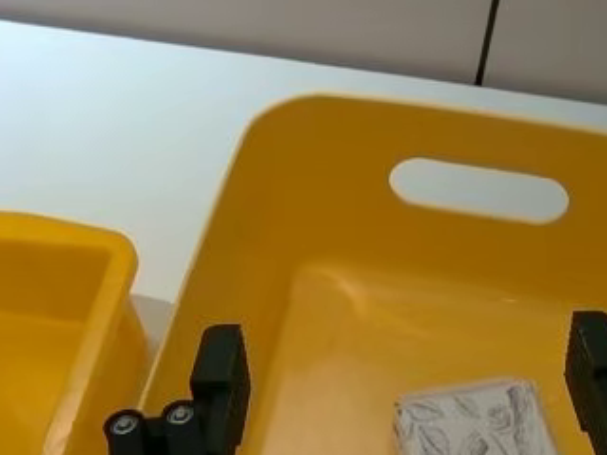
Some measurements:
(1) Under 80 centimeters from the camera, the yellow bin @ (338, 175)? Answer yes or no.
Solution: Yes
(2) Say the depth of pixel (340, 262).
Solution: ~38.9 centimeters
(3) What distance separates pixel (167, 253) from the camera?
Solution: ~40.4 centimeters
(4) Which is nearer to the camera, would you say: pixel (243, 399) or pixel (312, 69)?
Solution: Pixel (243, 399)
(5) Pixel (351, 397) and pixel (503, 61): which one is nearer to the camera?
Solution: Pixel (351, 397)
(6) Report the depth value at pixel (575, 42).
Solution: ~41.5 centimeters
